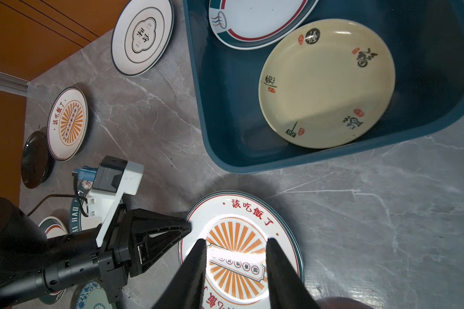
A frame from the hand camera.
Along the approach direction, how far is the sunburst plate near column 235, row 211 past the fingertips (mm)? Reply in plain English.
126 mm or so.

In this picture, the cream plate near column 325, row 83 is left of the gripper or right? Reply in plain English.
The answer is right.

Estimate the distance between the camera and the cream plate near column 325, row 83. I need it in mm. Reply in plain English.
I'd estimate 232 mm.

Camera view: the green-rimmed white plate near column 259, row 19 left or right of the gripper? Reply in plain English.
For the green-rimmed white plate near column 259, row 19, it's right.

If we only count the gripper's forward direction, how far is the green-rimmed white plate near column 259, row 19 from the fingertips (mm)? Reply in plain English.
About 261 mm along the axis.

How much do the fingers need to go left or right to get in line with the sunburst plate near column 235, row 211 (mm)? Reply in plain English.
Probably 3 mm left.

